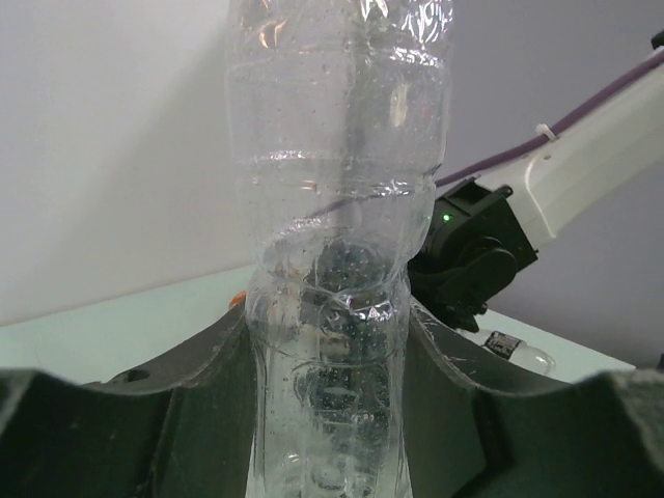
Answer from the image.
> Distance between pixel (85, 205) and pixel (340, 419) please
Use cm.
66.1
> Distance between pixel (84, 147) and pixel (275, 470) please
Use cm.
64.5
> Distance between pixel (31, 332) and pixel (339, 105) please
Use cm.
67.5
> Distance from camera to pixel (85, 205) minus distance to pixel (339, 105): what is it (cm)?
53.2
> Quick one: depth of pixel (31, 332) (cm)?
58.6
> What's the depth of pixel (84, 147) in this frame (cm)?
60.8
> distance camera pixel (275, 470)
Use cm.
12.3
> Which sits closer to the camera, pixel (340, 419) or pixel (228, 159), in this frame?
pixel (340, 419)
